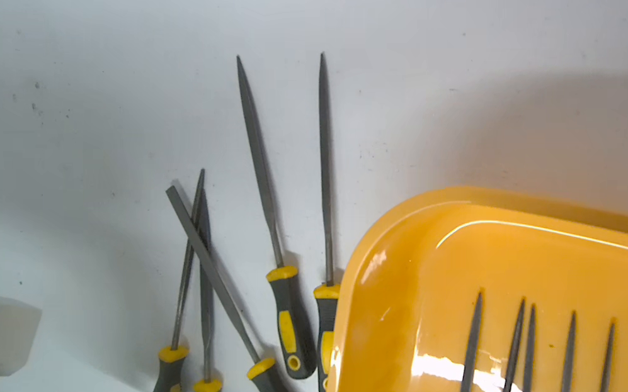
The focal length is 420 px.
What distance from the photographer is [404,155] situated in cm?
21.3

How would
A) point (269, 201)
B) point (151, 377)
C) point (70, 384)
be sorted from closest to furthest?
point (269, 201), point (151, 377), point (70, 384)

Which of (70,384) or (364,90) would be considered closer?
(364,90)

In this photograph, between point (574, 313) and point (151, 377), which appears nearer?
point (574, 313)

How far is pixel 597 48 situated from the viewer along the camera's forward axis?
0.548 feet

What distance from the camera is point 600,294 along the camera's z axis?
0.556ft

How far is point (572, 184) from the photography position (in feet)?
0.57

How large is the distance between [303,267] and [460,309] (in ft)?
0.30

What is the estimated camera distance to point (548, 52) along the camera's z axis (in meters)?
0.18

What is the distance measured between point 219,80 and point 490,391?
0.22 meters

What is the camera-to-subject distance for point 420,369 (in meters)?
0.21

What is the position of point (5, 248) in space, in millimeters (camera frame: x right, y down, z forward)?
(-243, 42, 391)

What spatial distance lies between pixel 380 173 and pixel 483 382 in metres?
0.11

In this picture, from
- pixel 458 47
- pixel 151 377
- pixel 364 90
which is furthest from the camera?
pixel 151 377

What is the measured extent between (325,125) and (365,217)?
5.0 cm

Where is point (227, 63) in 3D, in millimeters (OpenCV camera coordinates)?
(-47, -71, 264)

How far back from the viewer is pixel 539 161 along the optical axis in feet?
0.59

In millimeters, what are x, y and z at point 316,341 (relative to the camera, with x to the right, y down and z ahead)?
(3, 80, 249)

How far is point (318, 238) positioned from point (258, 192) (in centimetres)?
4.6

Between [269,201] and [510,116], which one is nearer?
[510,116]

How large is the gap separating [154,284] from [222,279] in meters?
0.06

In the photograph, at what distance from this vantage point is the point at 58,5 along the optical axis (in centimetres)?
32.9

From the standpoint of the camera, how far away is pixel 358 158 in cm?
22.7
